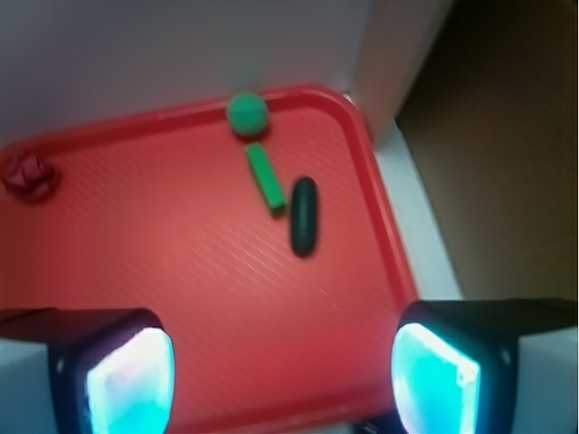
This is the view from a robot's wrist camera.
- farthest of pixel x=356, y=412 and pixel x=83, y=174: pixel x=83, y=174
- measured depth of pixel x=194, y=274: 266 mm
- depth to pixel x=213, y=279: 264 mm
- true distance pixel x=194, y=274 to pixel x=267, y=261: 66 mm
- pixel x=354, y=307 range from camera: 257 mm
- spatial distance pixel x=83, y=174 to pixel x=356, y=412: 331 mm
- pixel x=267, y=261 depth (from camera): 268 mm
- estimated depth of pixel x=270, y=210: 275 mm
